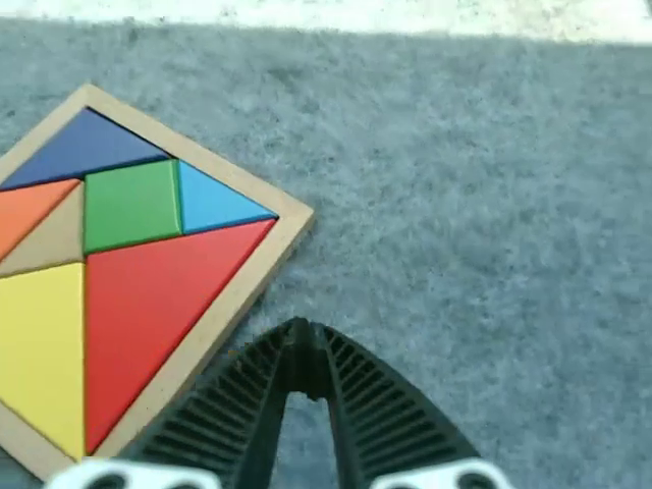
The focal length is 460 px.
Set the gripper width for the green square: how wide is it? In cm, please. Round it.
3cm
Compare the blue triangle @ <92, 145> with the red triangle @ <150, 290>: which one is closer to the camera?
the red triangle
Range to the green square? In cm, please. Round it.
17cm
